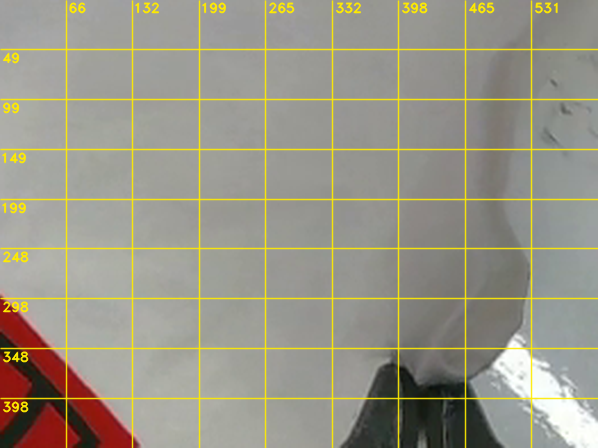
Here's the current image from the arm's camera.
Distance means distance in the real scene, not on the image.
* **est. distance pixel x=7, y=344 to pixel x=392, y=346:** 13.5 cm
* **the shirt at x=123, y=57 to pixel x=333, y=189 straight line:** 7.2 cm
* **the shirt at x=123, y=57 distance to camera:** 27.1 cm
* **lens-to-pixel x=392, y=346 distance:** 26.5 cm
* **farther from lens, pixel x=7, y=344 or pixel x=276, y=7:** pixel x=7, y=344
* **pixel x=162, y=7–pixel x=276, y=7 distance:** 3.4 cm
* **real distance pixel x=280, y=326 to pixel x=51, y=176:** 8.6 cm
